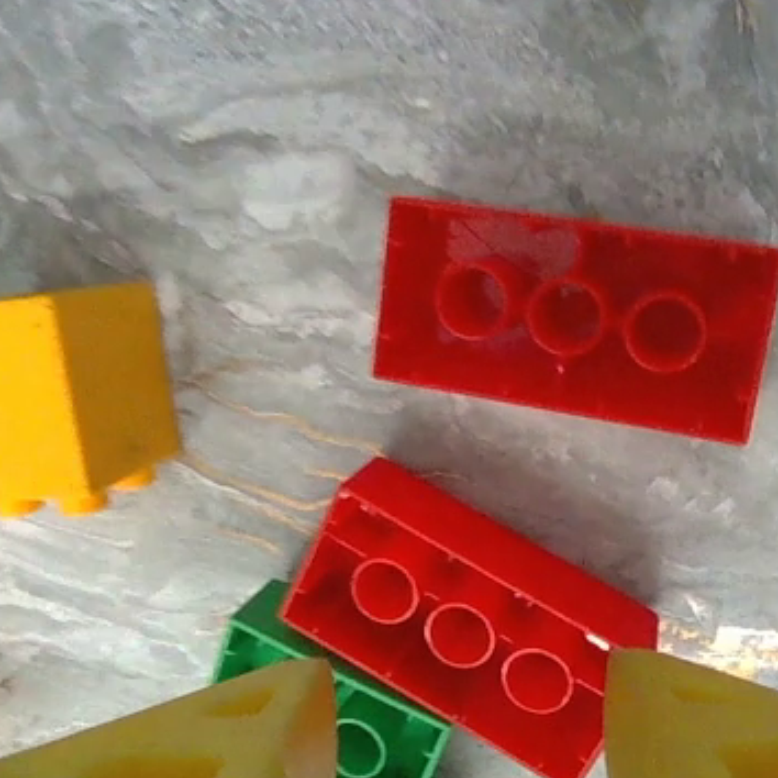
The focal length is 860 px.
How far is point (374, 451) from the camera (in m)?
0.18
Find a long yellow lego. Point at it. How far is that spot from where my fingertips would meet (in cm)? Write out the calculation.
Where the fingertips would meet: at (472, 697), depth ≈ 9.3 cm
Long yellow lego: at (47, 383), depth ≈ 15.7 cm
Ahead = object depth - fingertip depth = 15.7 - 9.3 = 6.4 cm
Right of the fingertips ≈ -7.7 cm
Down from the fingertips ≈ -3.3 cm
Total distance = √(ahead² + right² + down²) = √(6.4² + (-7.7)² + (-3.3)²) = 10.5 cm
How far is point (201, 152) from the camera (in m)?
0.17
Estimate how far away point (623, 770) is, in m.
0.08
